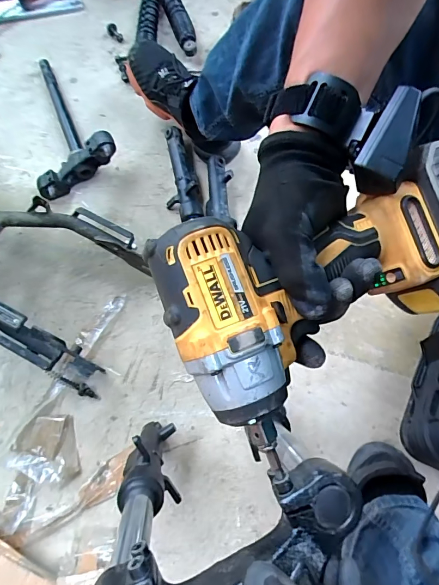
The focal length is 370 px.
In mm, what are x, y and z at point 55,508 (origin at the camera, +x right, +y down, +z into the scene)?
(-235, 310, 536)

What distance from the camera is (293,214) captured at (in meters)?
0.227

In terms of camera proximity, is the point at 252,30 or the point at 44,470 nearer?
the point at 252,30

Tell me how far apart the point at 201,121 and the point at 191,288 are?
518 millimetres

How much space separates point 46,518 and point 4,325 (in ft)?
0.923

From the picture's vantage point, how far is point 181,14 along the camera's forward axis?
0.885 metres

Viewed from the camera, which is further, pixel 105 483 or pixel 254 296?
pixel 105 483

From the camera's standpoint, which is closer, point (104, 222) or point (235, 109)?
point (235, 109)

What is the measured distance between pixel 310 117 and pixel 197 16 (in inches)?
36.45

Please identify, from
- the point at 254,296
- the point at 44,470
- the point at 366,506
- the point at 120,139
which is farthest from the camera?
the point at 120,139

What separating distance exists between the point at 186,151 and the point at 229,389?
63.4 cm

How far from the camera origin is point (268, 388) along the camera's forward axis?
21.3 centimetres

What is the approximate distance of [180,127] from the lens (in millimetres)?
759

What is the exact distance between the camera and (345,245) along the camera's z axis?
0.846 feet

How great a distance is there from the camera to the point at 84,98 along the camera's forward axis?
2.800 feet

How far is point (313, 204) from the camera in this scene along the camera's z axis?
23.2 cm

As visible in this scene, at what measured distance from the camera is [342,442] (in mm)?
556

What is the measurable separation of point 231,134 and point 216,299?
516 millimetres

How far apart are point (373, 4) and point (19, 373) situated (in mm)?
651

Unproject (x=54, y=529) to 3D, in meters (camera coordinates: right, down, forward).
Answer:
(-0.231, 0.331, 0.523)

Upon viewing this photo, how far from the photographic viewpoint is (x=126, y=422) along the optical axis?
57.8 cm

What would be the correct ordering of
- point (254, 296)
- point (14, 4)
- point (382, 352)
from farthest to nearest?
point (14, 4)
point (382, 352)
point (254, 296)

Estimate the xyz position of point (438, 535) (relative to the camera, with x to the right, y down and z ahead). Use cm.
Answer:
(21.5, 23.8, 36.7)
